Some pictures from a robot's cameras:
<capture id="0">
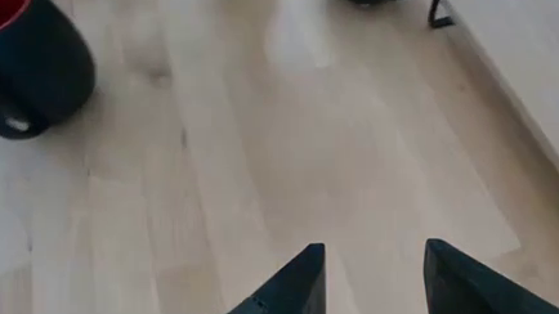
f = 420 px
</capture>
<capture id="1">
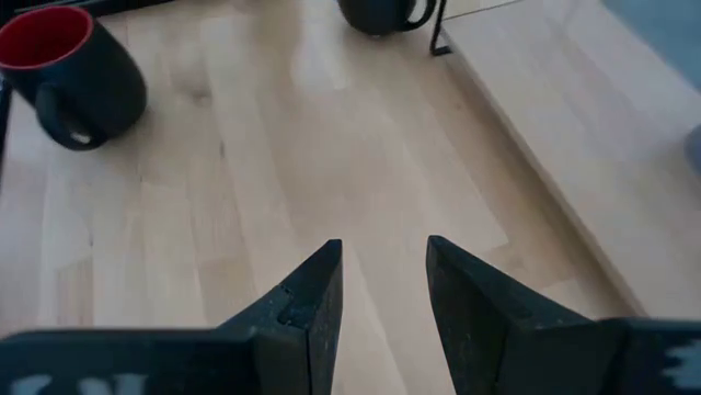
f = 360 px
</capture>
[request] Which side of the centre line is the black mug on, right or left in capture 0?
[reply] Left
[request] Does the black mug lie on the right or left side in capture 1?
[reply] Left
